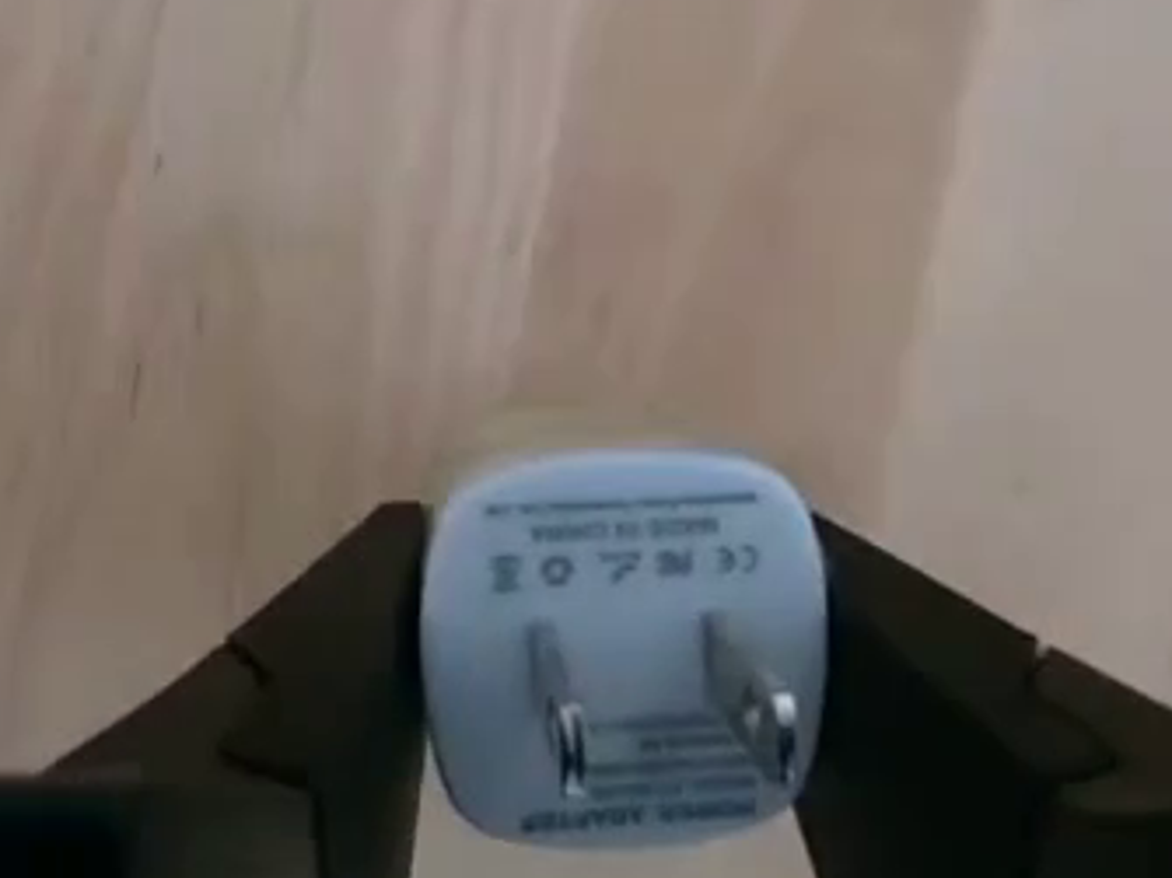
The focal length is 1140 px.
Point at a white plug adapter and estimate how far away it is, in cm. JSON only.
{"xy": [627, 564], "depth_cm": 8.1}
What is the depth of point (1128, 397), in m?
0.144
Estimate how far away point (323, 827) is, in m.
0.061
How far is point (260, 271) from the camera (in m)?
0.123
